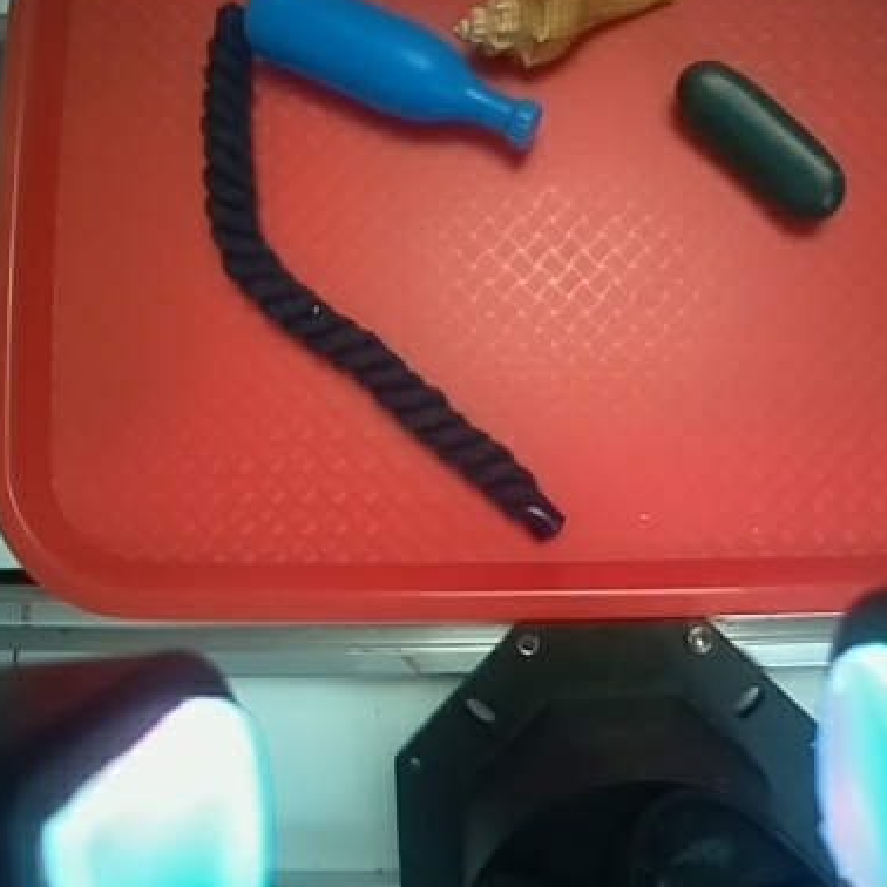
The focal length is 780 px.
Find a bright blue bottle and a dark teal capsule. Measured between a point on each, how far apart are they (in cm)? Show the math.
Bright blue bottle: at (383, 71), depth ≈ 26.1 cm
Dark teal capsule: at (759, 137), depth ≈ 26.9 cm
Difference in the image plane ≈ 13.2 cm
Depth difference = 26.9 − 26.1 = 0.8 cm
Total distance = √(difference in the image plane² + depth difference²) = √(13.2² + 0.8²) = 13.2 cm
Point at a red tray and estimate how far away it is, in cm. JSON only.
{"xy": [613, 536], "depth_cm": 27.9}
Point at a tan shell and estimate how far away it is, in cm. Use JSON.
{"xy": [554, 15], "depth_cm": 26.2}
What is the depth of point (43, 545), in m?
0.265
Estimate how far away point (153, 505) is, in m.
0.275
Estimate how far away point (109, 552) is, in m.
0.275
